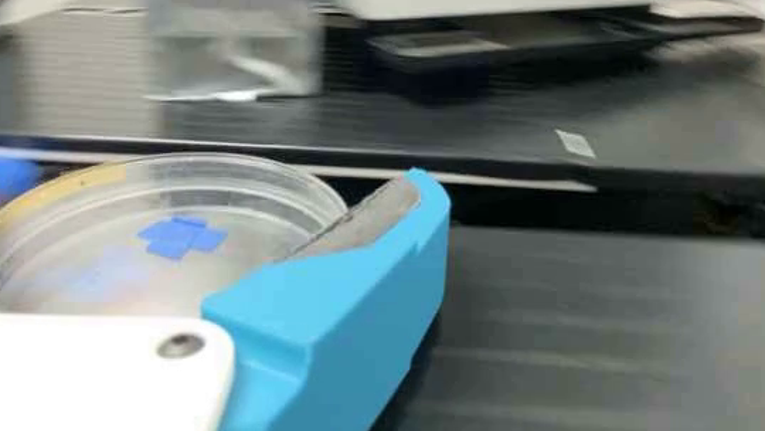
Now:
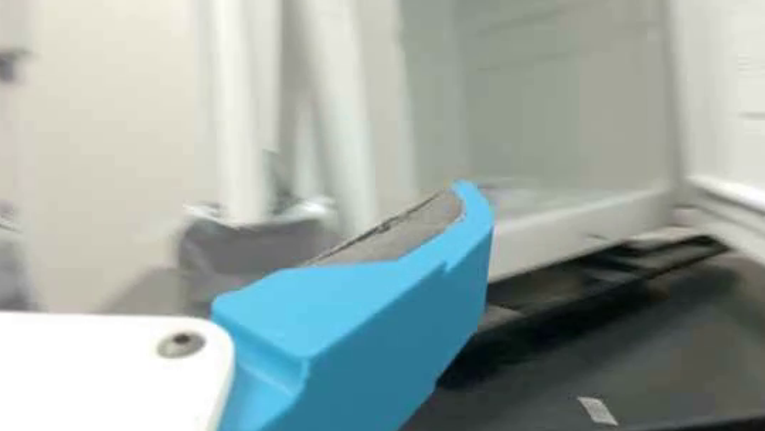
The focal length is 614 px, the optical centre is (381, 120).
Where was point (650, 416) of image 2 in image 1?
[629, 155]
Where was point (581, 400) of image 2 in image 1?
[559, 133]
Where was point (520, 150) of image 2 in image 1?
out of view
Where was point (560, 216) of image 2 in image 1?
out of view
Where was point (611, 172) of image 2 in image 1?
out of view
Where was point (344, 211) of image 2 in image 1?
out of view
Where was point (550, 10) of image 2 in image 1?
out of view
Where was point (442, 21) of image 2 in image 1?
out of view
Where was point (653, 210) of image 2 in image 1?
out of view
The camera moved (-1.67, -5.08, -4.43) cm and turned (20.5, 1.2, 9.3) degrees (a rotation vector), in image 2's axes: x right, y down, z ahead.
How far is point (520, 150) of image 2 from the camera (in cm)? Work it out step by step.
Match in image 1: out of view, so can't triangulate
Depth ≈ 69.6 cm
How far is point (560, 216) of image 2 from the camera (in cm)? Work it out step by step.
Match in image 1: out of view, so can't triangulate
Depth ≈ 47.5 cm
